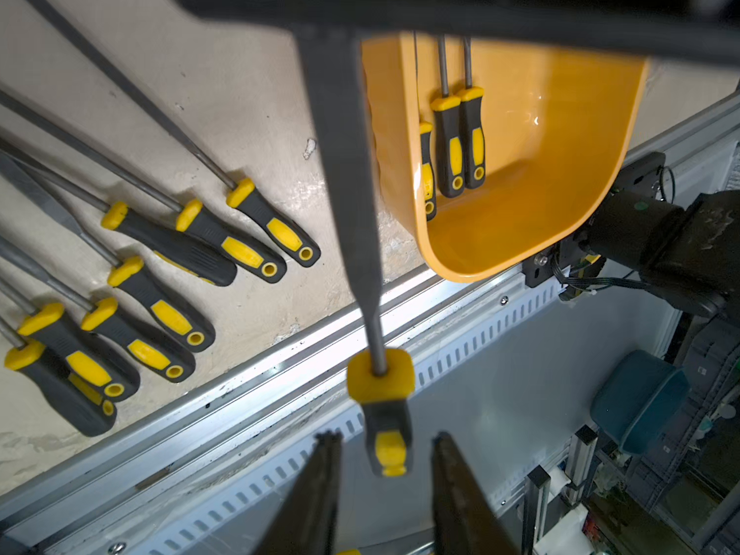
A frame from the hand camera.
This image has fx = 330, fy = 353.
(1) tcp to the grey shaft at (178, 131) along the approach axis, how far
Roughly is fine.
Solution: 0.09 m
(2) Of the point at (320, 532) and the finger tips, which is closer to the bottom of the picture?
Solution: the point at (320, 532)
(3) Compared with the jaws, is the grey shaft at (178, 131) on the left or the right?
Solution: left
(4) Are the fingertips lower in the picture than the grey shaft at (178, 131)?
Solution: yes
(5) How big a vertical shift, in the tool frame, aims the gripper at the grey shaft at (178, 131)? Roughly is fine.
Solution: up: 0.07 m
